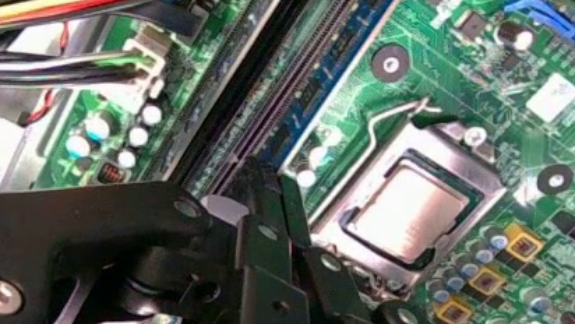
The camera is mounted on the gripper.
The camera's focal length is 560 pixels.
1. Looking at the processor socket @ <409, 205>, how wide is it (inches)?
About 2.1 inches.
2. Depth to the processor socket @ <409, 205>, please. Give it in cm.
About 19.3 centimetres.
